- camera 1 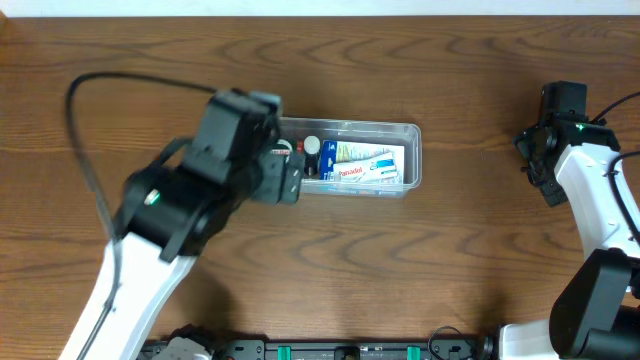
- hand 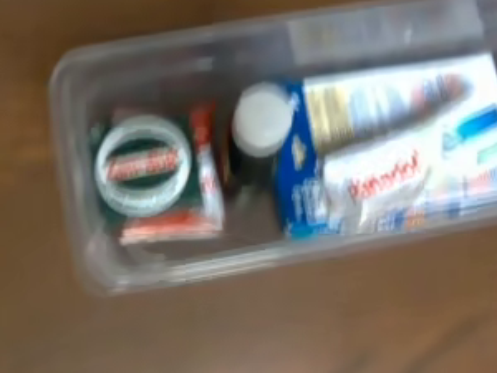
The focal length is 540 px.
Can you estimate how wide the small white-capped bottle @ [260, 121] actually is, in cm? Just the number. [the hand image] 2.9
